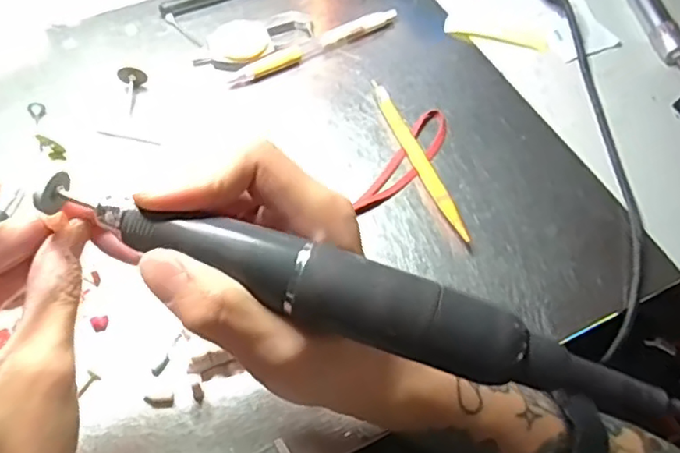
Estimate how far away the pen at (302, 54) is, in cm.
44.0
